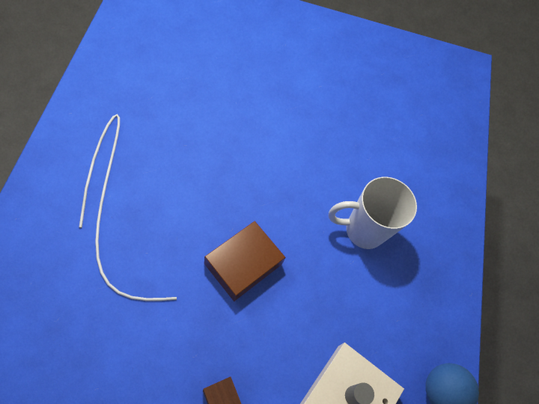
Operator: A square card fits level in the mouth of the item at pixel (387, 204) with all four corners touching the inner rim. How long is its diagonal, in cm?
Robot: 8 centimetres
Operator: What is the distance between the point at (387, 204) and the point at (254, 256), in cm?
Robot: 22 centimetres
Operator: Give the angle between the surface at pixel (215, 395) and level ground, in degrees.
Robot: 0°
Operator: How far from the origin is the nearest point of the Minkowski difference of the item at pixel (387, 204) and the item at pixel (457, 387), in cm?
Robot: 18 centimetres
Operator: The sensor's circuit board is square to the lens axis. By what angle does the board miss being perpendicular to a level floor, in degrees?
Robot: 64°
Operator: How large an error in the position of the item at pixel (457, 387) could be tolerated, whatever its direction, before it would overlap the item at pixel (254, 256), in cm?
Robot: 25 centimetres
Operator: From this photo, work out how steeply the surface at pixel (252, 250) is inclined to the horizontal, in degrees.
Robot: 0°
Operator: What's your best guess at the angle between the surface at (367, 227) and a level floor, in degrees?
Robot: 86°
